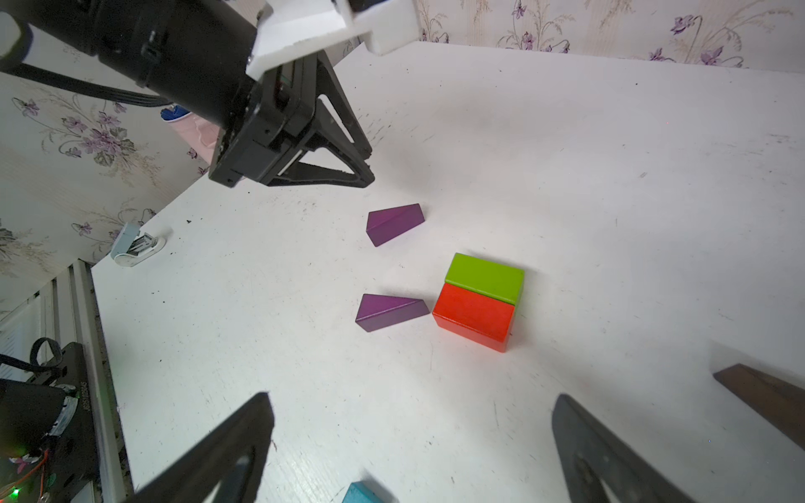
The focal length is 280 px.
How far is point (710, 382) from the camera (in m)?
0.185
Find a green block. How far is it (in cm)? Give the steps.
Location: (487, 278)
Edge pixels: (450, 265), (521, 288)
Apparent span = sqrt((521 - 450)^2 + (288 - 265)^2) = 75 px
Actual span ≈ 6.0 cm
Distance from the camera = focal length * actual span / apparent span = 280 * 6.0 / 75 = 22.4 cm
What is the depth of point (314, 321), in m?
0.297
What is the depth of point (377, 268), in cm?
31.0
